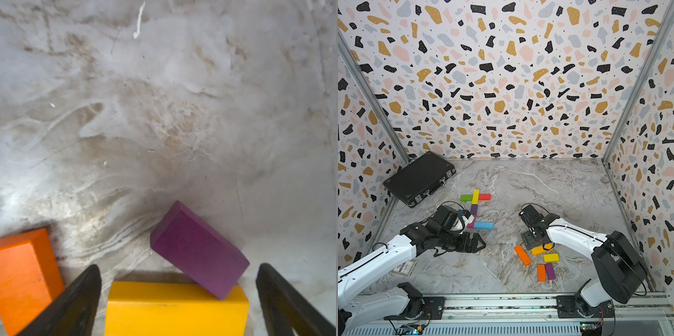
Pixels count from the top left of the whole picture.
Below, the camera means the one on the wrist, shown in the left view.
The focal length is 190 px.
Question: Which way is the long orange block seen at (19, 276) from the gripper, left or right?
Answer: left

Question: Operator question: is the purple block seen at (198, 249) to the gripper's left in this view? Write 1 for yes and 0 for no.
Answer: 0

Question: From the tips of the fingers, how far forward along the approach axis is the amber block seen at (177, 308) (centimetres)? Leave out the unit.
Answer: 0.5

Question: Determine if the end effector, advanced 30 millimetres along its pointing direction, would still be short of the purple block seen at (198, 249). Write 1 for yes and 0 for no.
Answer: 0

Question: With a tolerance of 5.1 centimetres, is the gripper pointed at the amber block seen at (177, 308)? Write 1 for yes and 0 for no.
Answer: 1

